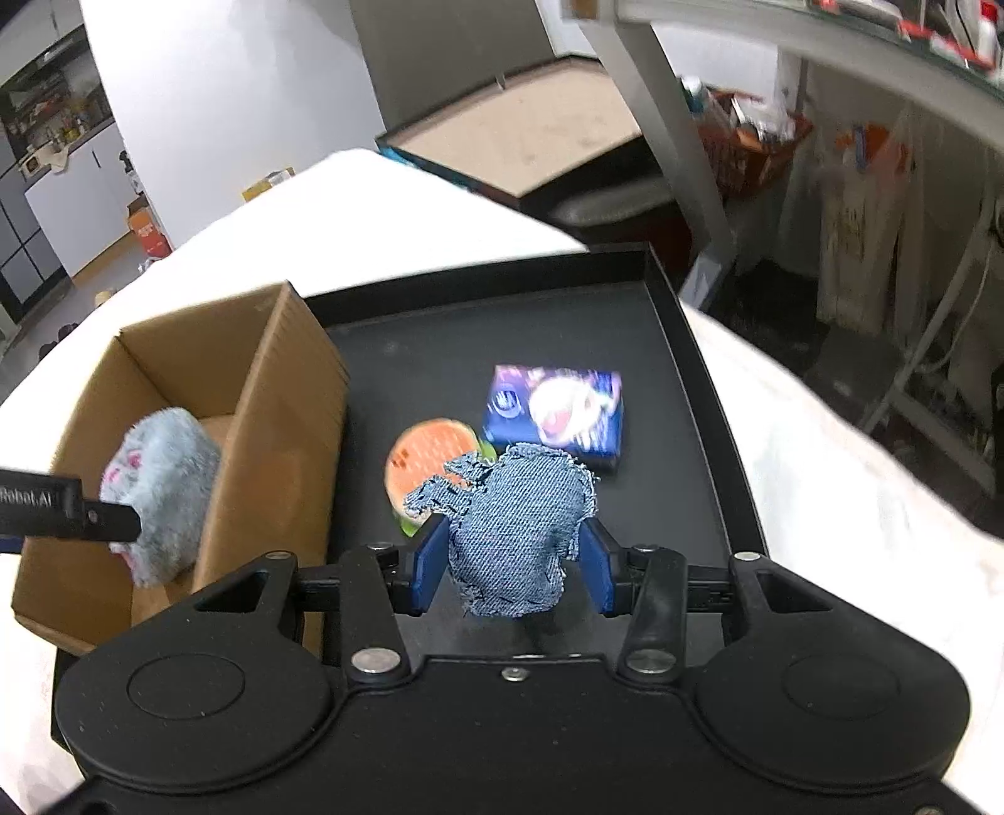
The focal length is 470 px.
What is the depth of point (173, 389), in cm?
26.1
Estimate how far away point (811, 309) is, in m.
0.56
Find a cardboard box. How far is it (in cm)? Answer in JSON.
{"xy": [276, 401], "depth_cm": 18.8}
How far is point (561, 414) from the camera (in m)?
0.24
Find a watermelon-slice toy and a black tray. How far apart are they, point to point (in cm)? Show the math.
Watermelon-slice toy: pixel (427, 457), depth ~ 22.3 cm
Black tray: pixel (690, 351), depth ~ 25.2 cm
Gap in the image plane ~ 15.3 cm
Depth gap = 25.2 - 22.3 = 2.9 cm
Distance = sqrt(gap in the image plane**2 + depth gap**2) = sqrt(15.3**2 + 2.9**2) = 15.6 cm
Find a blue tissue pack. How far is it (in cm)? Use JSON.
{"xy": [555, 407], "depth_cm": 24.3}
